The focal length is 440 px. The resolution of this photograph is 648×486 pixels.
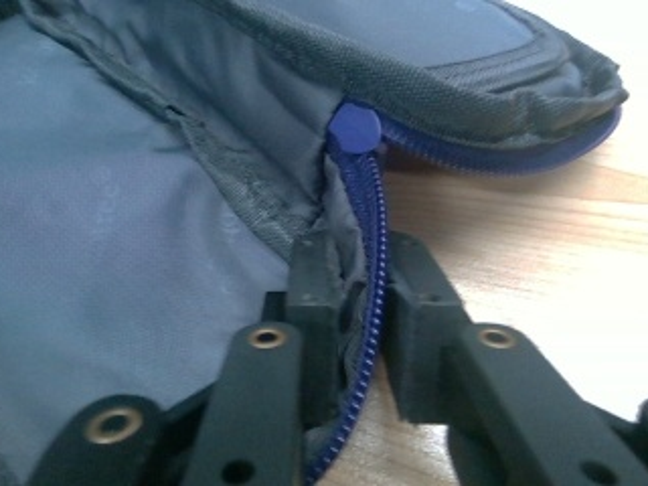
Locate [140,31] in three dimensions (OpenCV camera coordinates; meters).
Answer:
(-0.063, -0.072, 0.149)

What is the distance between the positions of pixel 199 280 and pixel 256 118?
41mm

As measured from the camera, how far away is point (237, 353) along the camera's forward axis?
66mm

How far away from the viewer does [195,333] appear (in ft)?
0.31

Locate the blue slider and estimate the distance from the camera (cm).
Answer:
[355, 130], 8.7 cm

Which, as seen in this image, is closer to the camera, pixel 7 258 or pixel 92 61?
pixel 7 258

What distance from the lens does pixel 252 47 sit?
9.8 centimetres

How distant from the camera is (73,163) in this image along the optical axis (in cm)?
14.2

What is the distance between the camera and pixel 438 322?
0.235 ft

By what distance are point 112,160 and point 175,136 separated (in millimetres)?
22

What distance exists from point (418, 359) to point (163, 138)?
10.6cm

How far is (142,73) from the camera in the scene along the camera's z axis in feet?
0.50

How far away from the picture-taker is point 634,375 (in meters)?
0.11

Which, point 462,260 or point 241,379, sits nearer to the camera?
point 241,379

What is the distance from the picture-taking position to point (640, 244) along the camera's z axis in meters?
0.12

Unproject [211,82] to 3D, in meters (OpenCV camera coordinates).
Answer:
(-0.030, -0.043, 0.118)

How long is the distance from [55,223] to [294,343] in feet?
0.34
